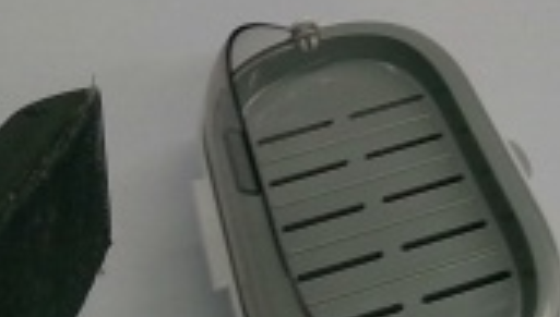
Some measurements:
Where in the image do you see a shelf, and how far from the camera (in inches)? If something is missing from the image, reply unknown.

unknown

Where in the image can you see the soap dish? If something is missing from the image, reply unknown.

<374, 217>

